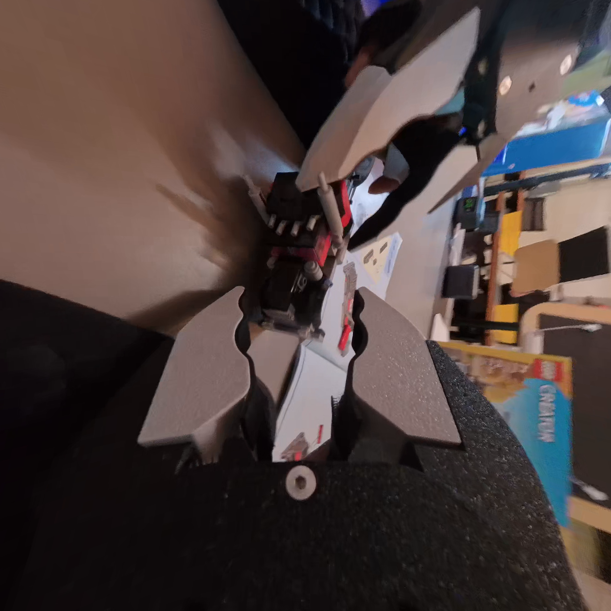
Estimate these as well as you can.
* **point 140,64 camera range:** 4 inches.
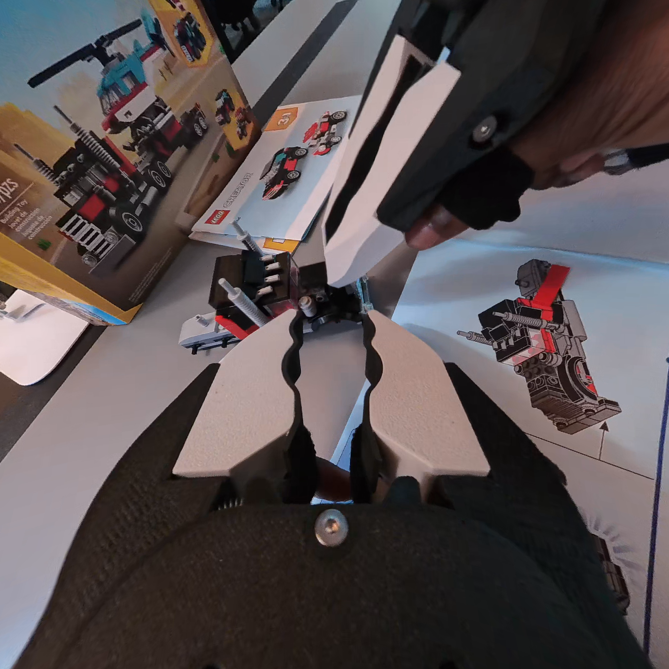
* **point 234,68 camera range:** 18 inches.
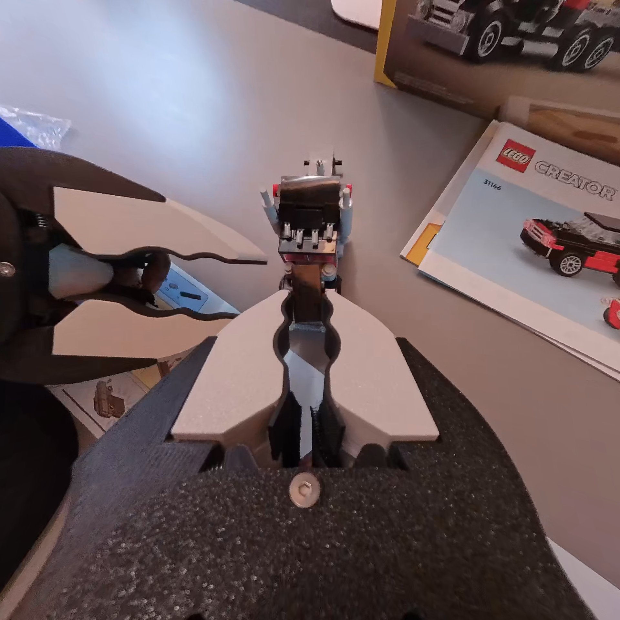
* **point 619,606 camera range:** 5 inches.
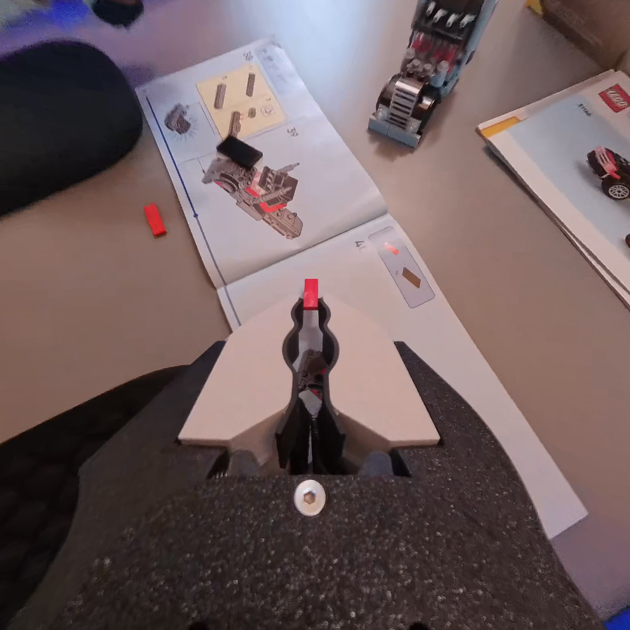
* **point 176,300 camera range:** 7 inches.
